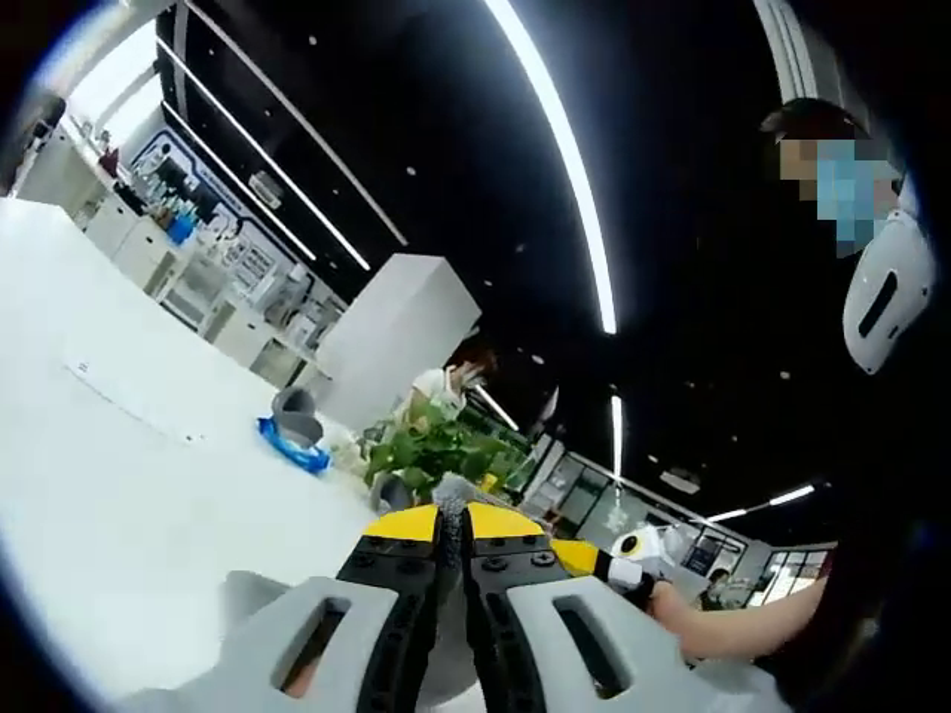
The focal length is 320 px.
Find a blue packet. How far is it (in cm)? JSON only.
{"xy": [312, 459], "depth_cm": 57.1}
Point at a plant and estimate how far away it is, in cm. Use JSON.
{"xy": [431, 446], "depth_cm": 68.3}
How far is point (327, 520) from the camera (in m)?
0.433
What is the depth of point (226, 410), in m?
0.494
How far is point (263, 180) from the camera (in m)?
4.489
